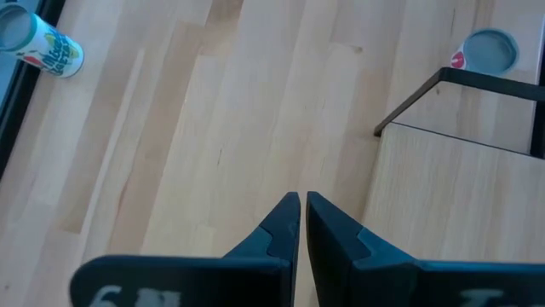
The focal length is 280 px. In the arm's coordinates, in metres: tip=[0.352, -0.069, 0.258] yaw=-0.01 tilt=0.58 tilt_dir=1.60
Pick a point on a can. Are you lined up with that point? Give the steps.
Can: at (32, 41)
Spot straight below the gripper: (288, 216)
Gap right in the image ≈ -0.326 m
Gap up in the image ≈ 0.217 m
Image right, in the arm's axes = (cos(yaw), sin(yaw)) = (cos(-0.01), sin(-0.01)) = (1.000, -0.010)
Image up, in the arm's axes = (-sin(yaw), cos(yaw)) = (0.010, 1.000)
Move = gap right × image right + gap up × image up = -0.326 × (1.000, -0.010) + 0.217 × (0.010, 1.000) = (-0.324, 0.220) m
Goal = tip + move = (0.352, -0.069) + (-0.324, 0.220) = (0.028, 0.151) m
Distance to move = √((-0.324)² + 0.220²) = 0.392 m
Lined up (within 0.02 m)? 0.392 ≥ 0.02, so no
